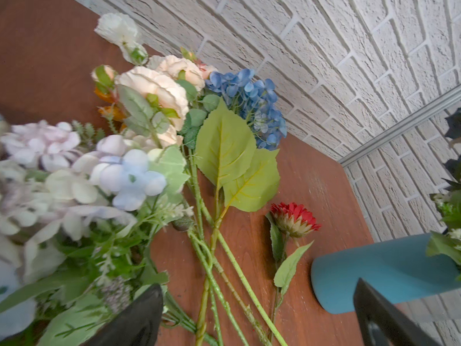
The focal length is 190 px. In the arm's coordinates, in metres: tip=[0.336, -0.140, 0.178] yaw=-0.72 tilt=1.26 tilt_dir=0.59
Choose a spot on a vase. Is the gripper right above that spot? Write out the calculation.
Vase: at (385, 270)
Spot straight below the gripper: (150, 325)
Error right in the picture ≈ 0.283 m
Error up in the picture ≈ 0.070 m
Picture right, in the arm's axes = (cos(yaw), sin(yaw)) = (cos(-0.72), sin(-0.72)) = (0.752, -0.659)
Picture up, in the arm's axes = (-sin(yaw), cos(yaw)) = (0.659, 0.752)
Move = error right × picture right + error up × picture up = 0.283 × (0.752, -0.659) + 0.070 × (0.659, 0.752) = (0.259, -0.134) m
Target = tip + move = (0.336, -0.140) + (0.259, -0.134) = (0.595, -0.274) m
Distance to move = √(0.259² + (-0.134)²) = 0.292 m
Lined up (within 0.02 m)? 0.292 ≥ 0.02, so no
